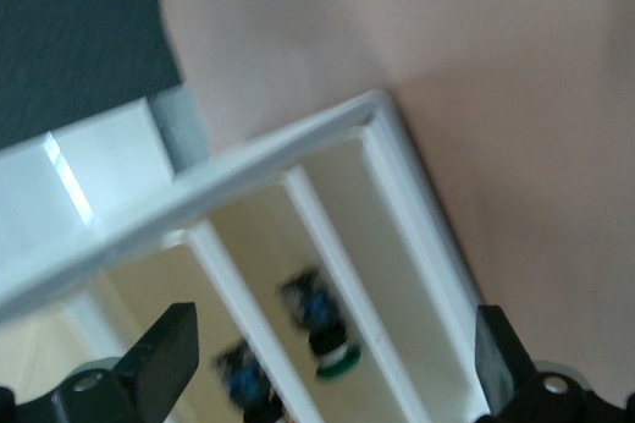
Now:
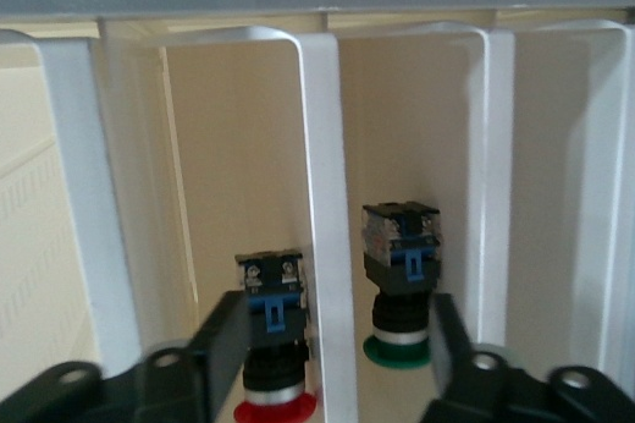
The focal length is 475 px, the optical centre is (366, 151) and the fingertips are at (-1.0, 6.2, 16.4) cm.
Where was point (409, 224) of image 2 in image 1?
[306, 284]
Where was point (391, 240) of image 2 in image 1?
[299, 299]
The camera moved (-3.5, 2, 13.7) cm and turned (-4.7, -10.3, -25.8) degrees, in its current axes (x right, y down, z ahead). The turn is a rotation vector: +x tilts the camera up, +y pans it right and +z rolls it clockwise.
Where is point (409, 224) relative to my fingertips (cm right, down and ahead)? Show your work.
In image 1: (306, 284)
Lens distortion: small
With the camera's turn undone = (306, 284) rotated by (4.7, 10.3, 25.8) degrees = (348, 223)
Shift in x = 348 - 409 = -61 px
Pixels from centre = 348 - 366 = -18 px
Depth = (focal length × move right - pixels from centre × move ahead) / shift = (475 × (-3.5) - (-18) × 13.7) / (-61) = (-1662.5 - (-246.6)) / (-61) = -1415.9 / (-61) = 23.2 cm
Right of the camera = (x - centre x) × depth / focal length = (409 - 366) × 23.2 / 475 = 2.1 cm
Down from the camera = (y - centre y) × depth / focal length = (224 - 151) × 23.2 / 475 = 3.6 cm
From the fingertips = (right, down, depth) - fingertips = (2.1, 3.6, 23.2) - (-1.0, 6.2, 16.4) = (3.1, -2.6, 6.8) cm
Between the fingers? no
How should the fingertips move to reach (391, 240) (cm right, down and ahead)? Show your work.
In image 1: (299, 299)
Lens distortion: small
With the camera's turn undone = (299, 299) rotated by (4.7, 10.3, 25.8) degrees = (336, 233)
Shift in x = 336 - 391 = -55 px
Pixels from centre = 336 - 366 = -30 px
Depth = (focal length × move right - pixels from centre × move ahead) / shift = (475 × (-3.5) - (-30) × 13.7) / (-55) = (-1662.5 - (-411)) / (-55) = -1251.5 / (-55) = 22.8 cm
Right of the camera = (x - centre x) × depth / focal length = (391 - 366) × 22.8 / 475 = 1.2 cm
Down from the camera = (y - centre y) × depth / focal length = (240 - 151) × 22.8 / 475 = 4.3 cm
From the fingertips = (right, down, depth) - fingertips = (1.2, 4.3, 22.8) - (-1.0, 6.2, 16.4) = (2.2, -1.9, 6.4) cm
Between the fingers? no
